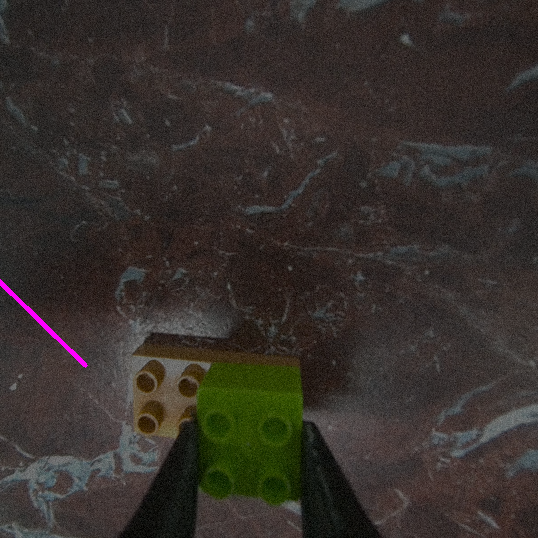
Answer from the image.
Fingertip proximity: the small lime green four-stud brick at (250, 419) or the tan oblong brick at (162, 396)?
The small lime green four-stud brick
